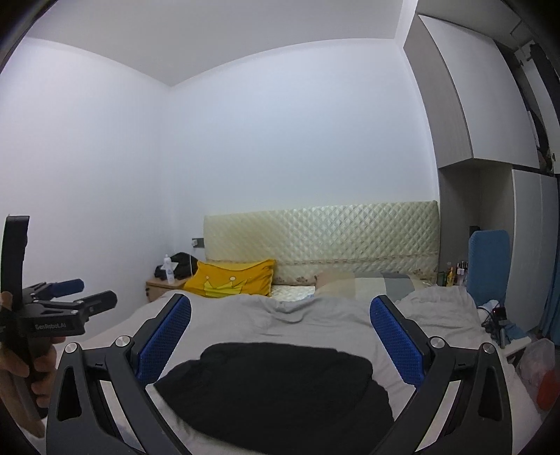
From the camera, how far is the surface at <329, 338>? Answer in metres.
0.75 meters
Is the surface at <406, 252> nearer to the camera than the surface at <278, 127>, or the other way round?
the surface at <406, 252>
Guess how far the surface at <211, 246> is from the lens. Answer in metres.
1.60 meters
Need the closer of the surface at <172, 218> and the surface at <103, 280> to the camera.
the surface at <103, 280>
